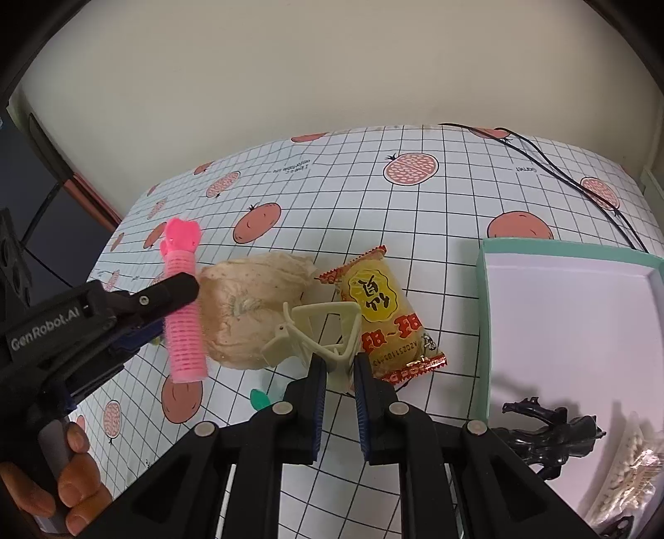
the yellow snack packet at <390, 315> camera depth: 6.2 in
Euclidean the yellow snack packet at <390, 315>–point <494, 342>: 3.0 in
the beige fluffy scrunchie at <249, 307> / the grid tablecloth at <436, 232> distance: 6.5 in
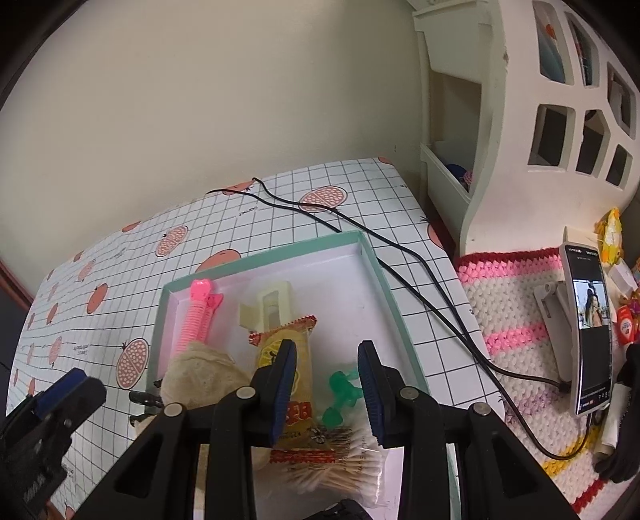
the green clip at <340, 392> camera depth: 6.0 in
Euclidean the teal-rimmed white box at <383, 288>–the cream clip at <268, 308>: 3.9 in
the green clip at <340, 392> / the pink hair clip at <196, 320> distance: 5.9 in
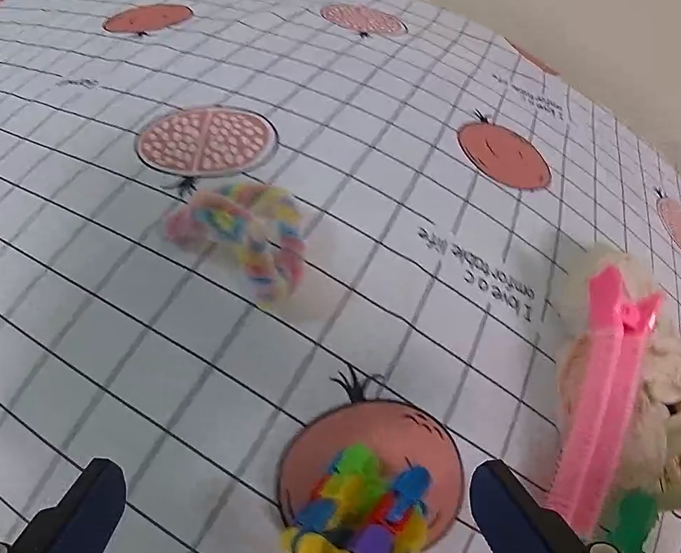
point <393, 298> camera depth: 7.1 in
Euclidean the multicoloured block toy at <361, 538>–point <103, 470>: 2.6 in
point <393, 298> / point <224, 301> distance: 2.7 in
